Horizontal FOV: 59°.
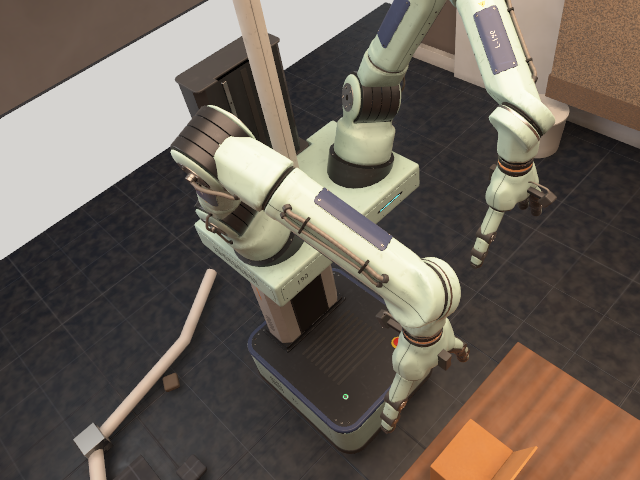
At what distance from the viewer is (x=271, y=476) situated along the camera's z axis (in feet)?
6.640

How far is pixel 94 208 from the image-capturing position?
10.154ft

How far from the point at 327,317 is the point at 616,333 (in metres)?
1.116

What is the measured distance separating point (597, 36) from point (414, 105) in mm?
1103

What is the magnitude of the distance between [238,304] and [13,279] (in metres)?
1.210

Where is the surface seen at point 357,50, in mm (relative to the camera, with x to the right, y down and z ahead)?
(246, -1243, 3724)

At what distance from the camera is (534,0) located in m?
2.705

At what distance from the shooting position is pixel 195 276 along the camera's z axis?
2.677 metres

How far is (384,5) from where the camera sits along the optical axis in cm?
404.9

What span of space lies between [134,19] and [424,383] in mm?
3458

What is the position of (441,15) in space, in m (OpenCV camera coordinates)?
(0.698, -1.289, 3.261)

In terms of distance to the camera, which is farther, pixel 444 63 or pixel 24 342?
pixel 444 63

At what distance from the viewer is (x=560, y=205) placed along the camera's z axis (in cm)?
263.1

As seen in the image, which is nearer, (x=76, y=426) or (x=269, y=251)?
(x=269, y=251)

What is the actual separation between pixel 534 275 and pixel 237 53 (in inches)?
65.15

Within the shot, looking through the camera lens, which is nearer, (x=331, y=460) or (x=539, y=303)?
(x=331, y=460)

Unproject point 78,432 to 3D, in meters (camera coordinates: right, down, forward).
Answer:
(-0.955, 0.761, 2.245)

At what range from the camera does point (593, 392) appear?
124.5 centimetres

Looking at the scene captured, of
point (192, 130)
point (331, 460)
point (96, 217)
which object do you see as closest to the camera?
point (192, 130)

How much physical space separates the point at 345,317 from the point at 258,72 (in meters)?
1.130

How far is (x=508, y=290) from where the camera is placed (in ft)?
7.798

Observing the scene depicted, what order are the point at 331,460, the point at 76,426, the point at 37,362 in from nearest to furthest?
1. the point at 331,460
2. the point at 76,426
3. the point at 37,362

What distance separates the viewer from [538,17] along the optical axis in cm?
274.5
